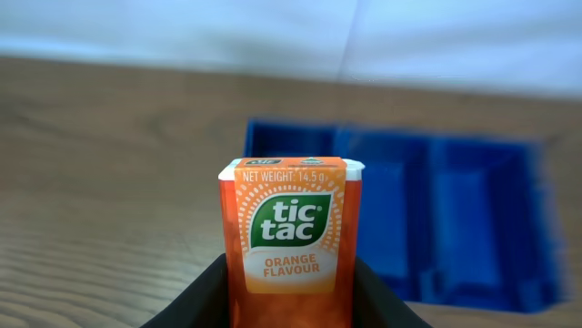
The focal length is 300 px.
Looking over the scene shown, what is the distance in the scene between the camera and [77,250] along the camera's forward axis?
1.130 feet

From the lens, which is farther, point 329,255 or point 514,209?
point 514,209

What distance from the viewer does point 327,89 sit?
1.428 feet

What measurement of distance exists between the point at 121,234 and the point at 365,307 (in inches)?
14.22

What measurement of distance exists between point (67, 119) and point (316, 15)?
14.29 inches

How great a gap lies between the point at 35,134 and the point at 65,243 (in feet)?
0.54

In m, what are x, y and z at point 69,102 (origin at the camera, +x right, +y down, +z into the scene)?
(-0.307, -0.089, 0.417)

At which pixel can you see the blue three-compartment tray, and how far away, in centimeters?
(427, 210), 30.0 centimeters

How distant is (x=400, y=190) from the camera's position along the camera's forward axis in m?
0.37

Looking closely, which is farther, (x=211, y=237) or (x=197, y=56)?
(x=197, y=56)

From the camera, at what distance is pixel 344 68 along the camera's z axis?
37.9 cm

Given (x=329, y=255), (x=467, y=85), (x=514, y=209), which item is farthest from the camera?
(x=467, y=85)

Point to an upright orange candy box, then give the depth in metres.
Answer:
(291, 229), 0.075 metres

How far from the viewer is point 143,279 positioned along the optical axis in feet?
1.10

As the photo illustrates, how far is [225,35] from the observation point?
356 millimetres

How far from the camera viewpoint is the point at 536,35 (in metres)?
0.30

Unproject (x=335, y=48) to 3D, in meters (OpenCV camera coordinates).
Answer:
(0.060, -0.137, 0.348)

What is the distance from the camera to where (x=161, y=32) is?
1.193ft

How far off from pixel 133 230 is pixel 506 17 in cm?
46.3
